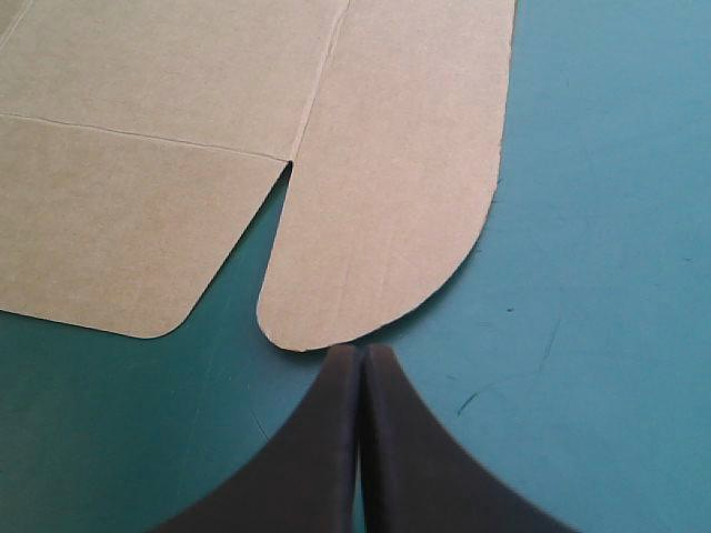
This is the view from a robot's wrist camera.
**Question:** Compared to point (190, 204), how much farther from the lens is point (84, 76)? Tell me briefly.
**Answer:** It's 3.7cm deeper.

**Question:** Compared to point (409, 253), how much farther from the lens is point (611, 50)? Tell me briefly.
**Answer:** It's 3.6cm deeper.

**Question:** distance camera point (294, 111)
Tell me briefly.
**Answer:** 25.3cm from the camera.

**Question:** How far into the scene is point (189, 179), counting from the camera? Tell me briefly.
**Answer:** The camera is 24.0cm from point (189, 179).

